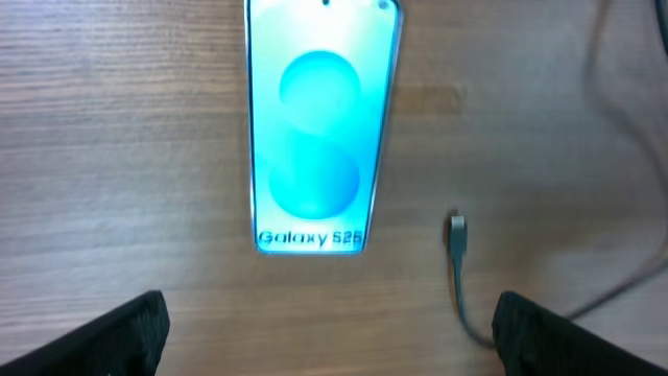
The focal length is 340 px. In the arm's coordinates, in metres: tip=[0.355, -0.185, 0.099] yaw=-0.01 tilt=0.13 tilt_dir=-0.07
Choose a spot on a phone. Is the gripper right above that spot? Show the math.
Phone: pixel (316, 136)
Spot straight below the gripper: (310, 167)
Error right in the image ≈ 0.004 m
Error up in the image ≈ 0.018 m
Image right, in the arm's axes = (cos(yaw), sin(yaw)) = (cos(-0.01), sin(-0.01)) = (1.000, -0.010)
Image up, in the arm's axes = (-sin(yaw), cos(yaw)) = (0.010, 1.000)
Move = error right × image right + error up × image up = 0.004 × (1.000, -0.010) + 0.018 × (0.010, 1.000) = (0.004, 0.018) m
New position = tip + move = (0.355, -0.185) + (0.004, 0.018) = (0.359, -0.167) m
Distance to move = √(0.004² + 0.018²) = 0.018 m
Lined up (within 0.02 m)? 0.018 < 0.02, so yes
